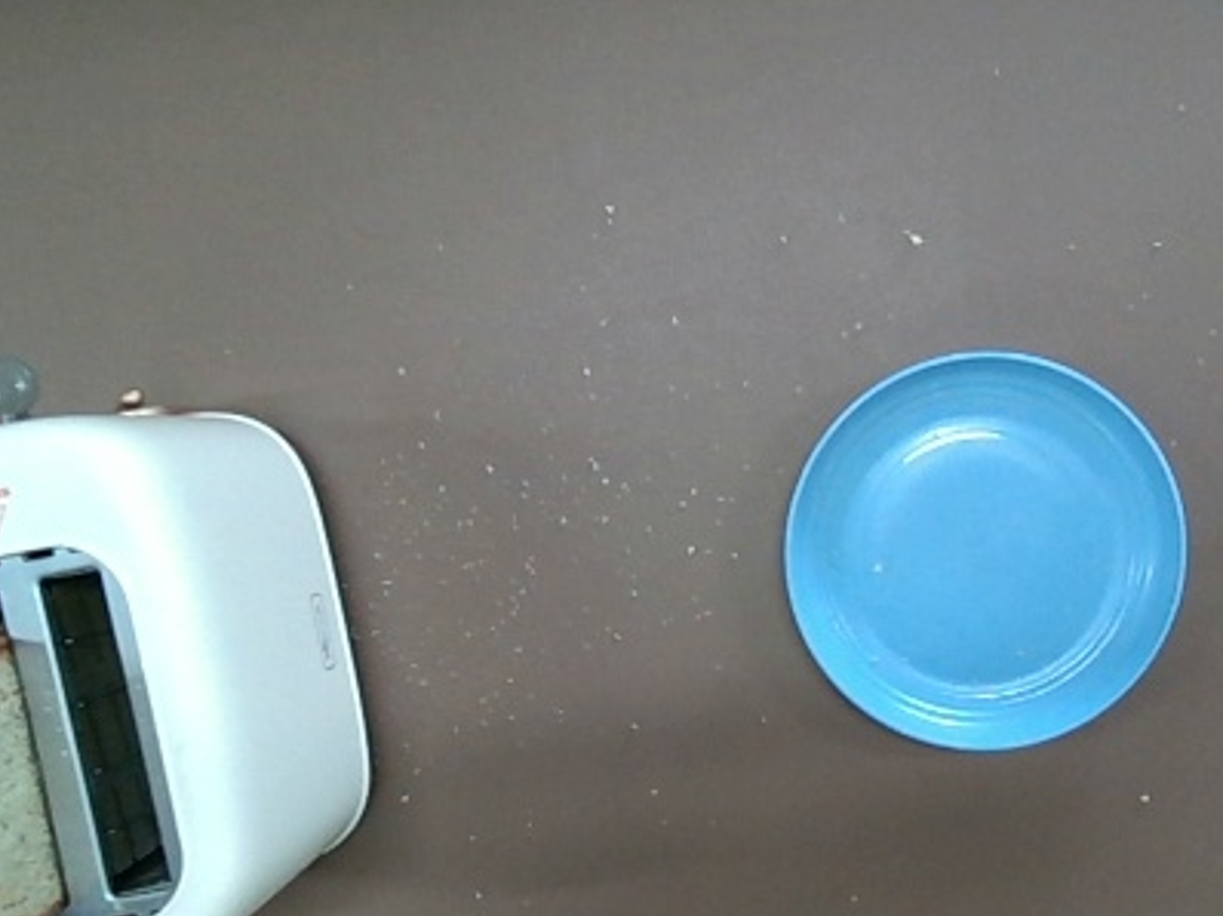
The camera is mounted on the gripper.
Side to side, the width of the blue plate at [990, 514] is about 0.196 metres.
The distance from the blue plate at [990, 514] to the toaster at [142, 545] is 0.384 metres.
